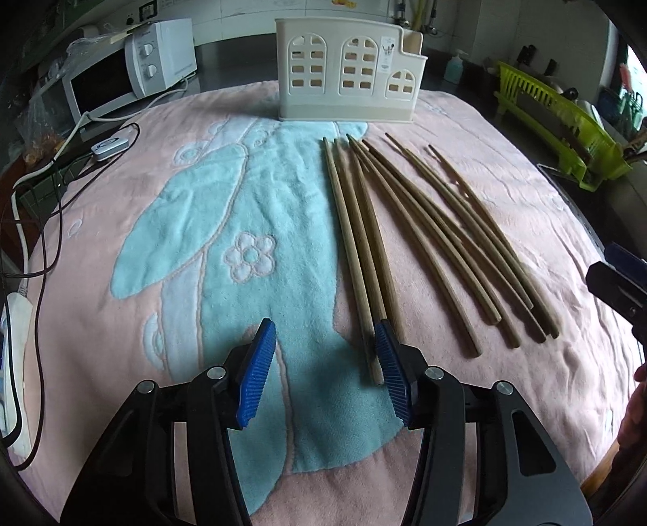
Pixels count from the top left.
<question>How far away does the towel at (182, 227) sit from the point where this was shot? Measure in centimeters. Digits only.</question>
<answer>17.4</answer>
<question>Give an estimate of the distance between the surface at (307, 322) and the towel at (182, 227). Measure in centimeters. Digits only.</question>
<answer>12.5</answer>
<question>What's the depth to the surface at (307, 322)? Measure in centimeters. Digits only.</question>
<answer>13.9</answer>
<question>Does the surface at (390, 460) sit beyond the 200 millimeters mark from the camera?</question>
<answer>no</answer>
